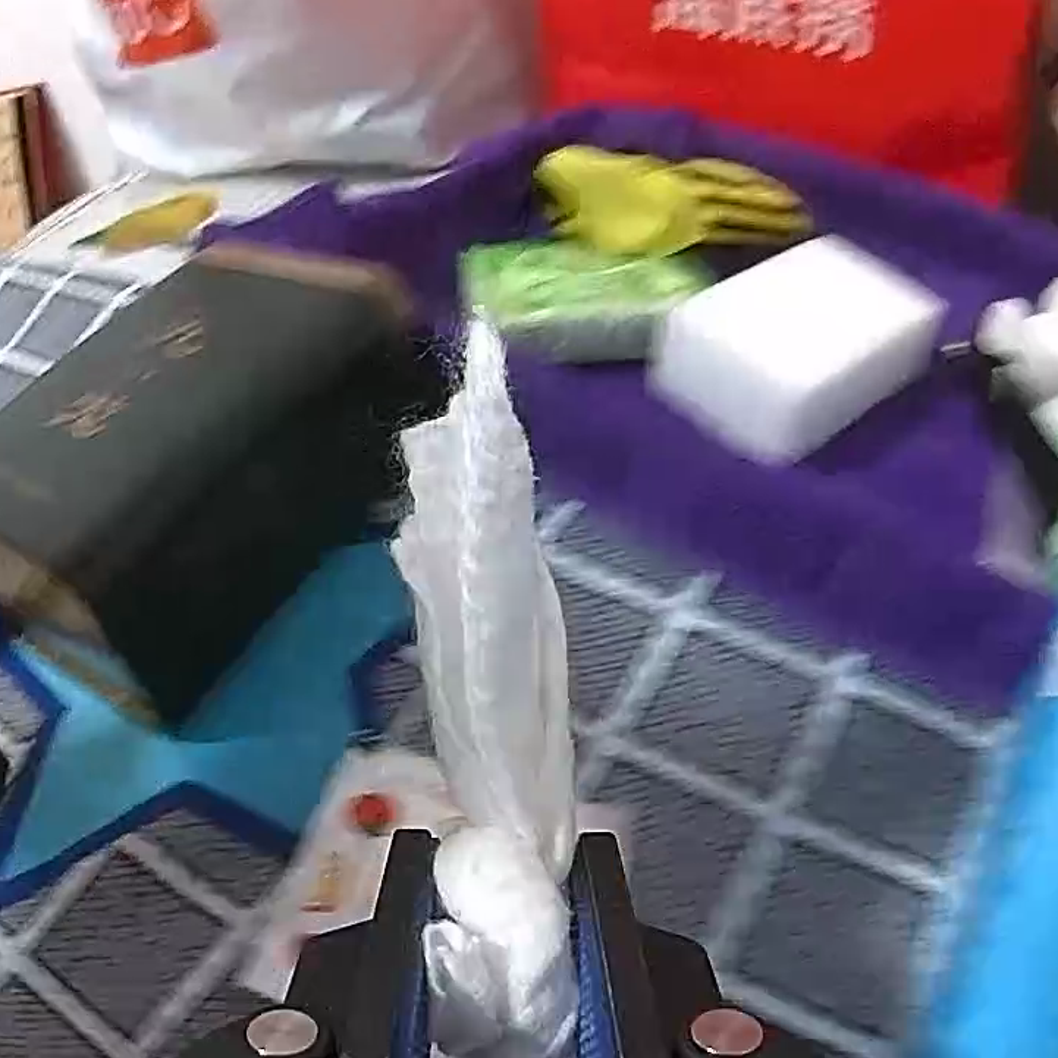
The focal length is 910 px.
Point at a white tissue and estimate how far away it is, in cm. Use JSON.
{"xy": [512, 872], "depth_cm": 11.1}
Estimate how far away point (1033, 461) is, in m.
0.222
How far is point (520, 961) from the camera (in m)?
0.103
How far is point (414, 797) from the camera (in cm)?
19.9
